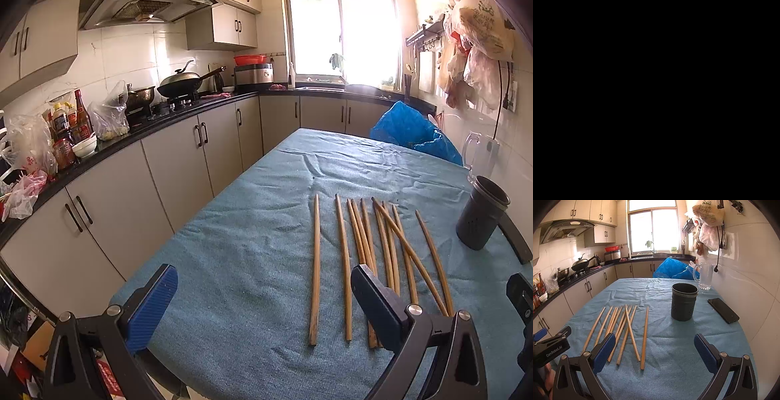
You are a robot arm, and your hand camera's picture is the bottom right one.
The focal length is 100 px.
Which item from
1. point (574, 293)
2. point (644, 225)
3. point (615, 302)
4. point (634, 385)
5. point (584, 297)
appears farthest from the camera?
point (644, 225)

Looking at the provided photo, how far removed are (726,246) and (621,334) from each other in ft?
2.58

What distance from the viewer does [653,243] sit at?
1.62 m

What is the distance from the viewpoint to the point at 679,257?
1.40 m

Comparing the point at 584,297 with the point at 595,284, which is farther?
the point at 595,284

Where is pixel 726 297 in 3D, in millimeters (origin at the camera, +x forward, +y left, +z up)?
(517, -496, 60)

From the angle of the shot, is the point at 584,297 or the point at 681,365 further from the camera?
the point at 584,297

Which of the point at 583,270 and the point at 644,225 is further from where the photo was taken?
the point at 644,225

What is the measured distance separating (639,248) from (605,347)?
234.9 centimetres

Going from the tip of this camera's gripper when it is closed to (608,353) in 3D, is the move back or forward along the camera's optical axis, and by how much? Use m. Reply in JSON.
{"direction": "back", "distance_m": 0.043}

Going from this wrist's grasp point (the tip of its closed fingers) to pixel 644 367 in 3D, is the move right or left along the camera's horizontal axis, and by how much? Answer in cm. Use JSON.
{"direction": "left", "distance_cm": 2.4}

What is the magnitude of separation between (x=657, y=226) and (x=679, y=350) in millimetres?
2313

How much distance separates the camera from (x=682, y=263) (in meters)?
0.83

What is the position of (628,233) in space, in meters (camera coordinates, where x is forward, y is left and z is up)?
(1.655, 0.618, 1.713)

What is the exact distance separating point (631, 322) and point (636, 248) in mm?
2212

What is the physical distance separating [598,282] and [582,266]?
0.38 meters

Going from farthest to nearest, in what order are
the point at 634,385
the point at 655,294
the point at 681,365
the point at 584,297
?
the point at 584,297 > the point at 655,294 > the point at 681,365 > the point at 634,385

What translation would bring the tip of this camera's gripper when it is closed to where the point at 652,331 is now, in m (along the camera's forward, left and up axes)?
(0.135, 0.007, -0.034)

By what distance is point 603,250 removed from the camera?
5.775 ft

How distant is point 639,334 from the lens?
0.25m

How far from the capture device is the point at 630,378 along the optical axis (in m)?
0.15

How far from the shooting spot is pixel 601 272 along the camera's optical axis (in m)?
1.23

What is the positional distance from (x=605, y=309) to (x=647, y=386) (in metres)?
0.34

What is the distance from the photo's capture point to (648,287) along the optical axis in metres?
0.53

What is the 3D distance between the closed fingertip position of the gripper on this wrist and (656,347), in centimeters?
10.9

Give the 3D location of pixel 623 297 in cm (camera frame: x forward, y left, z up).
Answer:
(44.1, 15.1, 4.3)

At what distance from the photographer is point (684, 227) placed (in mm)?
1220
